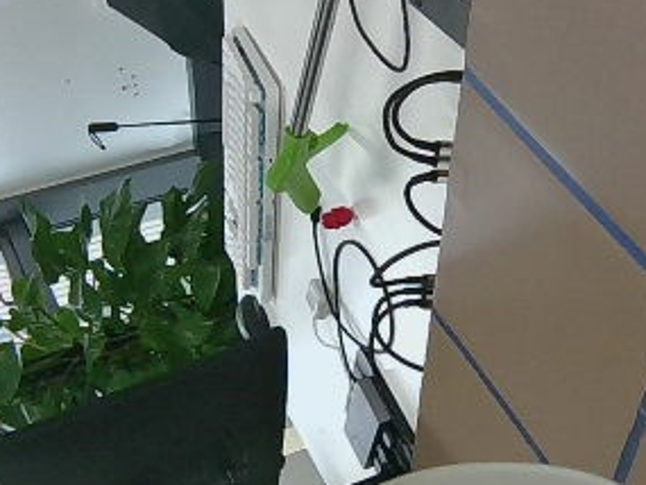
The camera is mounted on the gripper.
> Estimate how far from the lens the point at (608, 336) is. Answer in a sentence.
Along the camera's viewing axis, the point at (608, 336) is 64.4 cm out.
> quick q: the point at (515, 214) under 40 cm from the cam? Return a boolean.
False
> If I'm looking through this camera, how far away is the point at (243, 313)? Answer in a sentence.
From the viewpoint of this photo, the point at (243, 313) is 169.4 cm away.
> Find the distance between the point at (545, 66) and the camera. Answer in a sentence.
From the lens, the point at (545, 66) is about 62.2 cm away.
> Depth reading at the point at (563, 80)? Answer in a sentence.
Looking through the camera, the point at (563, 80) is about 60.9 cm away.
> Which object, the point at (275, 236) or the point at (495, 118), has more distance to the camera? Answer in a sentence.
Between the point at (275, 236) and the point at (495, 118), the object deeper in the scene is the point at (275, 236).
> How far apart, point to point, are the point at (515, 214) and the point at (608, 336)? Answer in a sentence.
distance from the point at (515, 214) to the point at (608, 336) is roughly 10.9 cm
